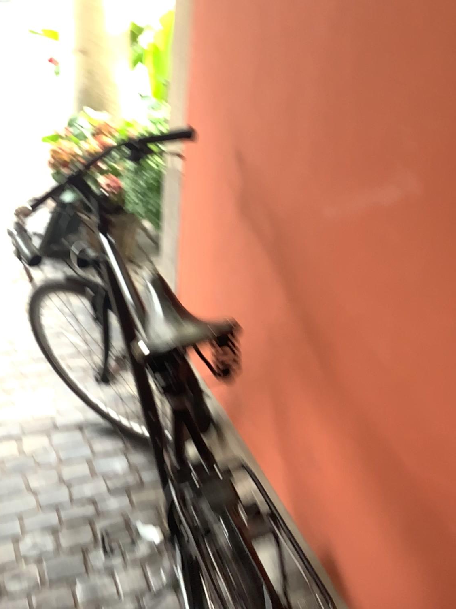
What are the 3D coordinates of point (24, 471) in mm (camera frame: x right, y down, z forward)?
(-657, 538, 2096)

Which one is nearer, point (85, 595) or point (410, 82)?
point (410, 82)

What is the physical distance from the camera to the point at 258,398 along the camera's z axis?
5.48 ft

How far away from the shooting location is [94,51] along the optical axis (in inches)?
139

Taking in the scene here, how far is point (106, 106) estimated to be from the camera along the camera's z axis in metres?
3.62

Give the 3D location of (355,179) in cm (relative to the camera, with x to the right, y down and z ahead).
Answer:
(22, -22, 115)

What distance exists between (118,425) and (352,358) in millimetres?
1266

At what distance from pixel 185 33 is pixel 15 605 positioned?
1.63 m

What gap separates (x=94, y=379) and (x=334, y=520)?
137 cm

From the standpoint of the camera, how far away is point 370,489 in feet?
4.00

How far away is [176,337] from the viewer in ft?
3.11

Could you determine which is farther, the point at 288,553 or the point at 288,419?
the point at 288,419

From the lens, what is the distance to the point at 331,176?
1.22 meters

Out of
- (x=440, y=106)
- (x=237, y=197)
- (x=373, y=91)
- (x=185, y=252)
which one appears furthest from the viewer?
(x=185, y=252)

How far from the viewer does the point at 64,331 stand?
260 cm

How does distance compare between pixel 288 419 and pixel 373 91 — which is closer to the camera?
pixel 373 91

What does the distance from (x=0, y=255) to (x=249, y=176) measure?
245 cm

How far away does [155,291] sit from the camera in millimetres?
990

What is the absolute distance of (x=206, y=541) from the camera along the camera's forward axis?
98 cm

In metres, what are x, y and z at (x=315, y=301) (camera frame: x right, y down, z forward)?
(0.18, -0.01, 1.35)

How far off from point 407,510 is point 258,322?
0.63 meters

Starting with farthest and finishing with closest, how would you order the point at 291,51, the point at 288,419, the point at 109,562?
the point at 109,562 > the point at 288,419 > the point at 291,51

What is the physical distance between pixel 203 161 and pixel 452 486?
1149 millimetres
